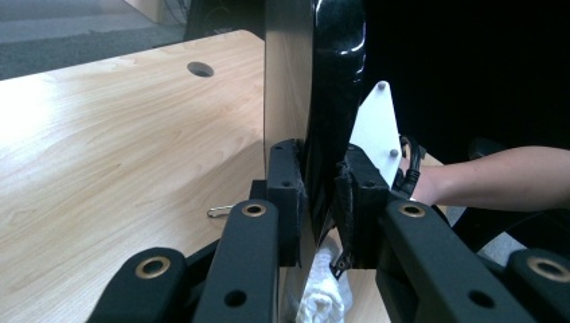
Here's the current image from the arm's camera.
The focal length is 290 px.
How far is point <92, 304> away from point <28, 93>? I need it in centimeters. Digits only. 28.5
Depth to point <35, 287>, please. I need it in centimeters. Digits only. 23.9
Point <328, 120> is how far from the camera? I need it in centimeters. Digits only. 8.2
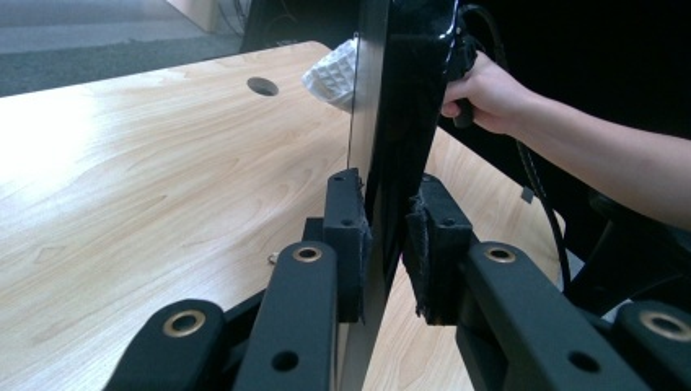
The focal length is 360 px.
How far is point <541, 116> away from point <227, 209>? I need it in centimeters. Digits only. 36.1
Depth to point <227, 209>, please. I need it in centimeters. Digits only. 36.4
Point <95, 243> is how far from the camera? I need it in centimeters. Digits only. 29.0
